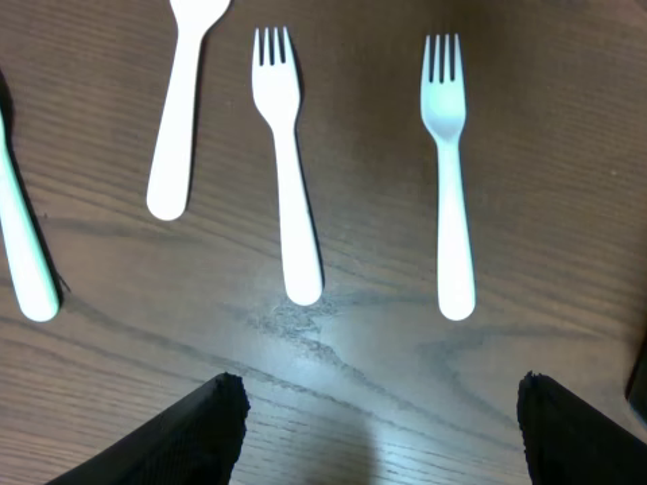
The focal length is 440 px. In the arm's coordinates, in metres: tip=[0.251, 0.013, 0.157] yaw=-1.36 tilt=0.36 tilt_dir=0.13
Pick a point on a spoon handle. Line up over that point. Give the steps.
Spoon handle: pixel (179, 108)
Spot straight below the gripper: (368, 271)
Error right in the picture ≈ -0.108 m
Error up in the picture ≈ 0.094 m
Picture right, in the arm's axes = (cos(yaw), sin(yaw)) = (cos(-1.36), sin(-1.36)) = (0.209, -0.978)
Picture up, in the arm's axes = (-sin(yaw), cos(yaw)) = (0.978, 0.209)
Move = error right × picture right + error up × picture up = -0.108 × (0.209, -0.978) + 0.094 × (0.978, 0.209) = (0.069, 0.125) m
New position = tip + move = (0.251, 0.013) + (0.069, 0.125) = (0.320, 0.138) m
Distance to move = √(0.069² + 0.125²) = 0.143 m
Already lined up (within 0.02 m)? 0.143 ≥ 0.02, so no
